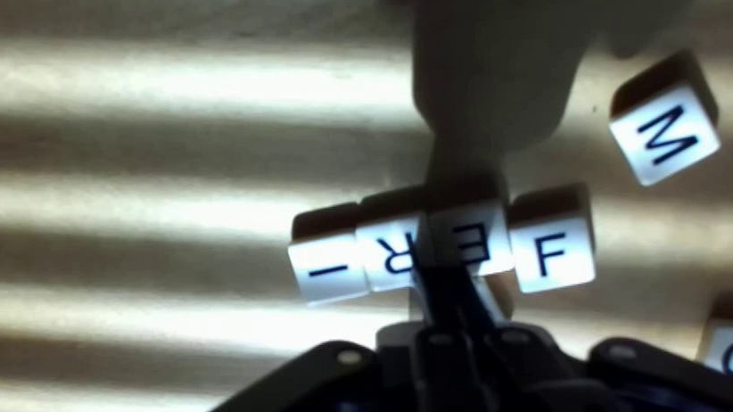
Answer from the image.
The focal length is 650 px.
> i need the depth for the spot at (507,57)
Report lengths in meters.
Approximately 0.156 m.
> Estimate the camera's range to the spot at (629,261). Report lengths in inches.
That's 6.7 in.
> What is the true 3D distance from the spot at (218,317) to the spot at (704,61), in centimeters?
Roughly 13.7 cm in a straight line.
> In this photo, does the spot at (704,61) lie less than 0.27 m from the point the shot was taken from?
yes
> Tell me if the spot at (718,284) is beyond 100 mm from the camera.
yes
